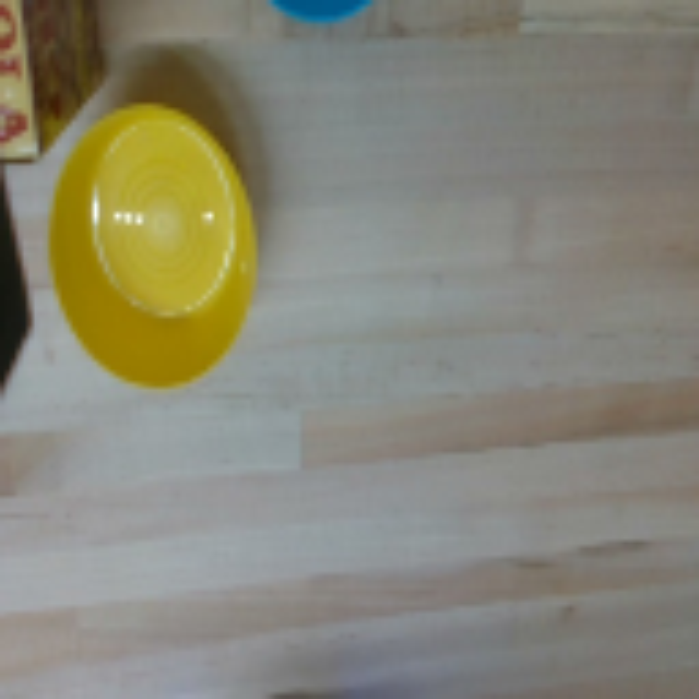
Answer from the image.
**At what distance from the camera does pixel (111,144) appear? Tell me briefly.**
Roughly 39.9 centimeters from the viewpoint.

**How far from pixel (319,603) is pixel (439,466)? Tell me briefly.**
approx 12.4 centimeters

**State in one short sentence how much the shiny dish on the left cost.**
I can't tell its price from the photo.

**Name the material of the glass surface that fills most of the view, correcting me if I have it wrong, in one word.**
Wood

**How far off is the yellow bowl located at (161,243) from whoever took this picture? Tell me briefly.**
Estimated at 42.0 centimeters.

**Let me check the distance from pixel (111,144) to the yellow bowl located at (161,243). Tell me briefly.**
Just about 5.1 centimeters.

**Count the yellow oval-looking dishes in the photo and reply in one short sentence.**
There is one yellow dish.

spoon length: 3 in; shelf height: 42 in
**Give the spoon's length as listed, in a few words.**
3 in

